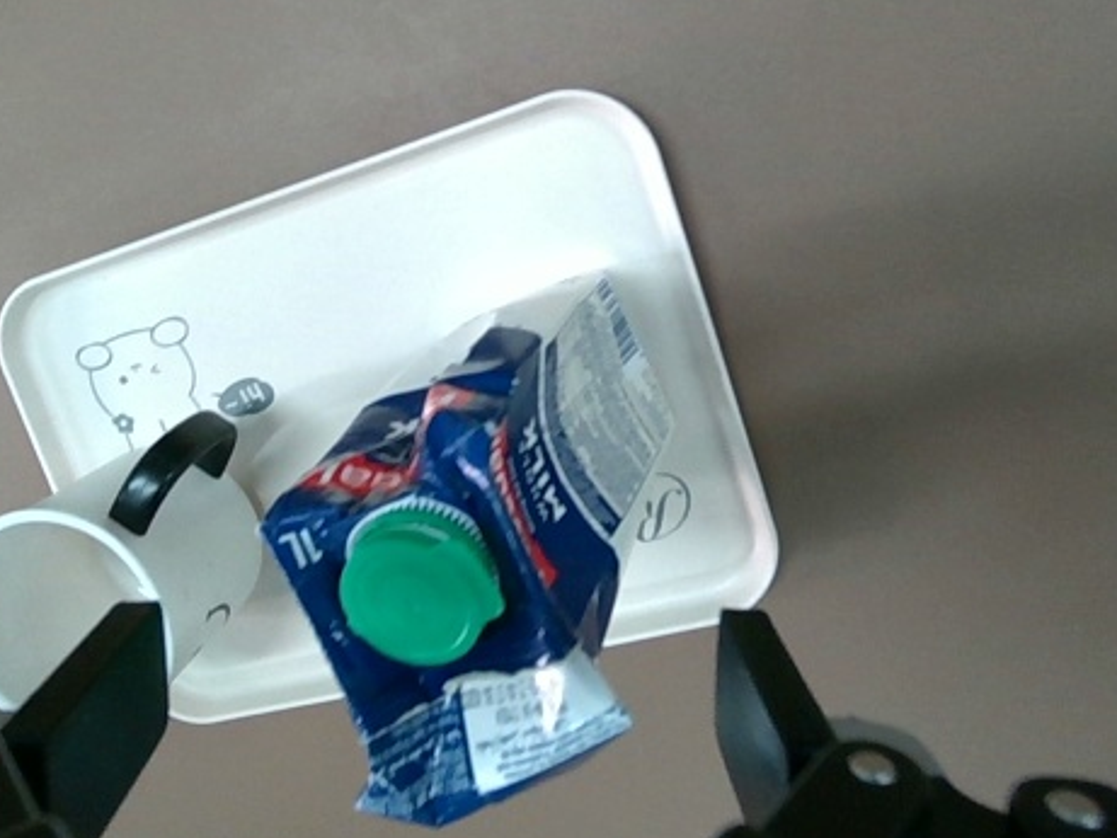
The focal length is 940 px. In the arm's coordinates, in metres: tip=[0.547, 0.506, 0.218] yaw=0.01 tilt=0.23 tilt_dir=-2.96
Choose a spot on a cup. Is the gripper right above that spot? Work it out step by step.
Cup: at (98, 584)
Where the gripper would land: (489, 564)
Offset right in the image: about -0.217 m
Offset up in the image: about -0.104 m
Image right, in the arm's axes = (cos(yaw), sin(yaw)) = (cos(0.01), sin(0.01)) = (1.000, 0.010)
Image up, in the arm's axes = (-sin(yaw), cos(yaw)) = (-0.010, 1.000)
Move = offset right * image right + offset up * image up = -0.217 * (1.000, 0.010) + (-0.104) * (-0.010, 1.000) = (-0.216, -0.106) m
Goal = tip + move = (0.547, 0.506) + (-0.216, -0.106) = (0.331, 0.400) m
Length of the move = sqrt((-0.216)^2 + (-0.106)^2) = 0.241 m
Lined up (within 0.02 m)? 0.241 >= 0.02, so no
